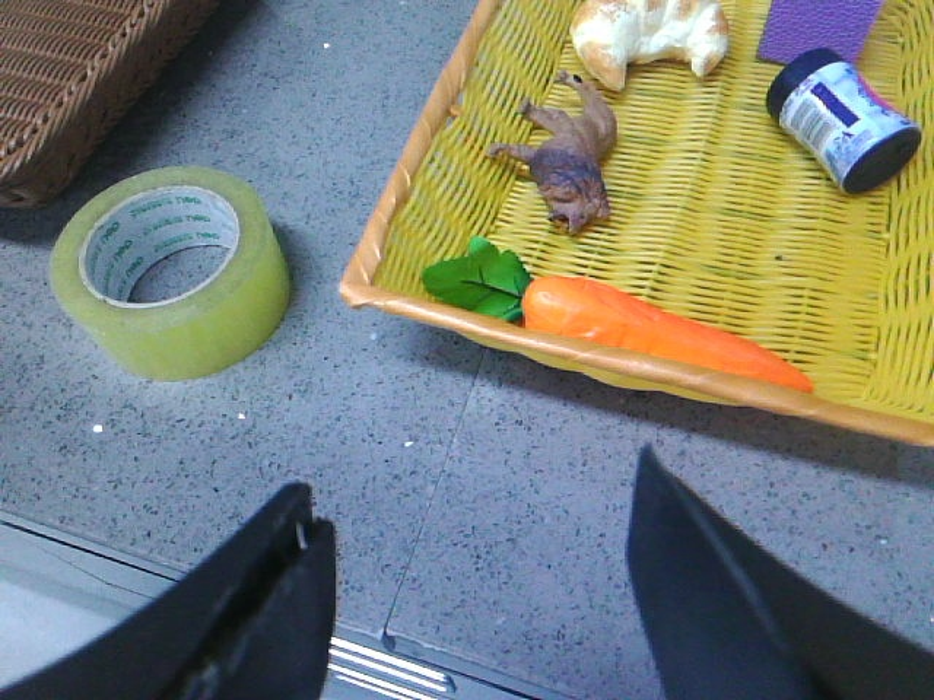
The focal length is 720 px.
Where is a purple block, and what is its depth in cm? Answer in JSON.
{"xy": [799, 25], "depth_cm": 45.0}
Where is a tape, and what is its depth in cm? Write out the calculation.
Pixel: (153, 215)
Edge pixels: (130, 178), (209, 374)
Apparent size = √((209 - 130)² + (374 - 178)²) = 211 px
Real size ≈ 11.8 cm
Depth = focal length × real size / apparent size = 720 × 11.8 / 211 = 40.3 cm
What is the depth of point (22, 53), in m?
0.517
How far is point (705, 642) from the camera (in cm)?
8.4
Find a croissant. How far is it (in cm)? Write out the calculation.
Pixel: (615, 32)
Edge pixels: (574, 45), (727, 45)
Apparent size = 727 - 574 = 153 px
Real size ≈ 9.6 cm
Depth = focal length × real size / apparent size = 720 × 9.6 / 153 = 45.2 cm
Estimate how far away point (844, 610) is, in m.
0.074
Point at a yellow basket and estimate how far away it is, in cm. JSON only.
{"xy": [731, 232], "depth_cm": 40.7}
